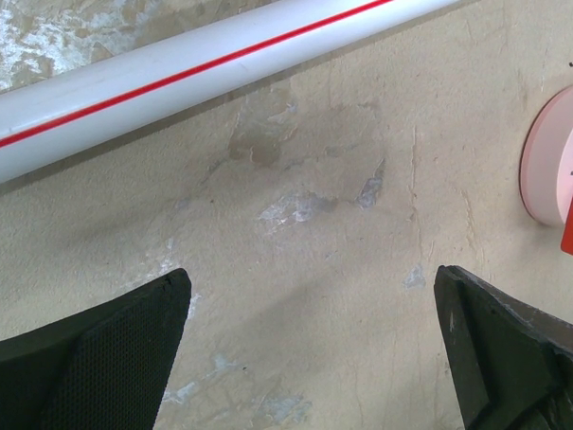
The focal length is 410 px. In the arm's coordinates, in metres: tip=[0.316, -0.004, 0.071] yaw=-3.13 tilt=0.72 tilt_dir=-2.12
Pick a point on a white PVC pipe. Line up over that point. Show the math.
White PVC pipe: at (23, 129)
Spot straight below the gripper: (270, 226)
Offset right in the image ≈ -0.087 m
Offset up in the image ≈ 0.051 m
Image right, in the arm's axes = (cos(yaw), sin(yaw)) = (cos(-3.13), sin(-3.13)) = (-1.000, -0.012)
Image up, in the arm's axes = (-sin(yaw), cos(yaw)) = (0.012, -1.000)
Move = offset right × image right + offset up × image up = -0.087 × (-1.000, -0.012) + 0.051 × (0.012, -1.000) = (0.088, -0.050) m
New position = tip + move = (0.316, -0.004) + (0.088, -0.050) = (0.404, -0.054) m
Distance to move = √(0.088² + (-0.050)²) = 0.101 m
Lined up already (within 0.02 m)? 0.101 ≥ 0.02, so no
